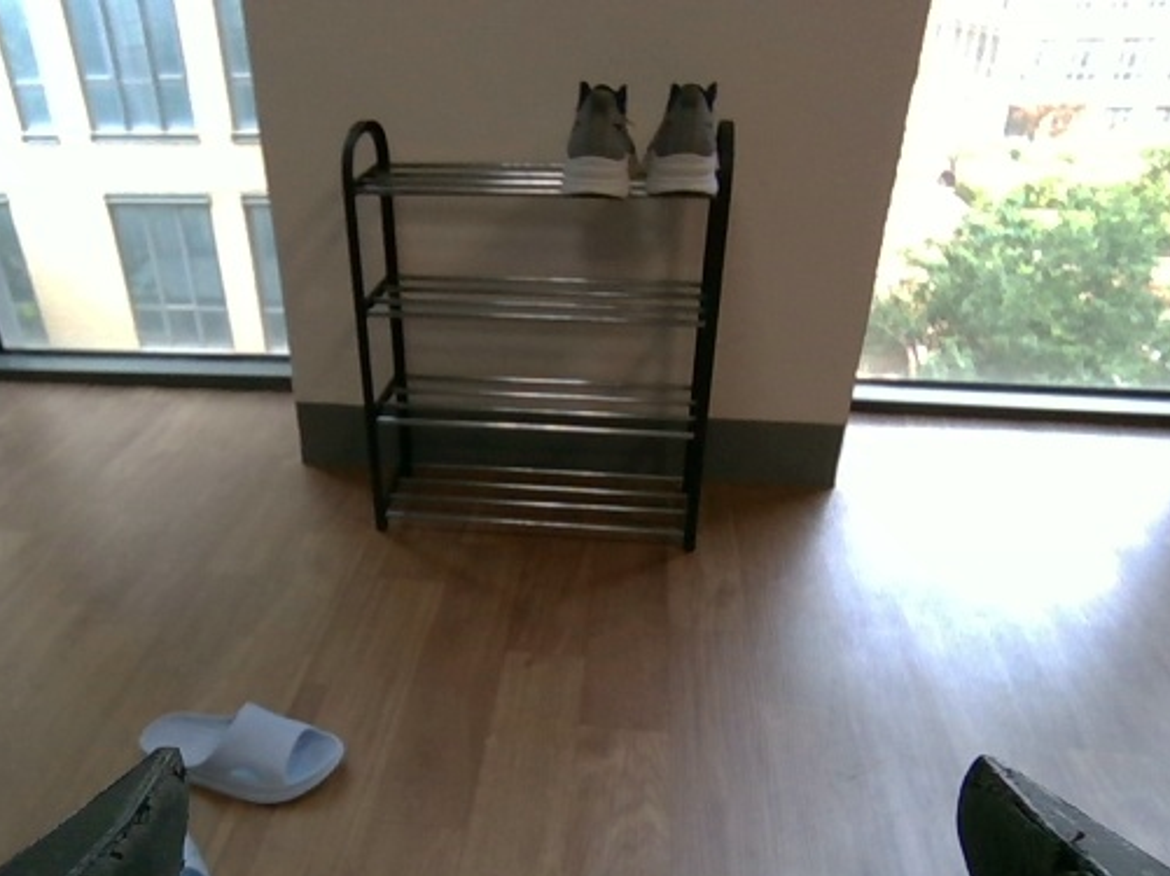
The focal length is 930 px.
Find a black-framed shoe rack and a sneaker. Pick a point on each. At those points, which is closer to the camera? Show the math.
Black-framed shoe rack: at (400, 454), depth ≈ 150.4 cm
Sneaker: at (680, 162), depth ≈ 112.3 cm
Compare the depths: 112.3 < 150.4
Answer: sneaker
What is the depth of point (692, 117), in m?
1.141
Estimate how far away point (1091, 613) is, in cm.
118.7
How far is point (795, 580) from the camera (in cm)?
124.7
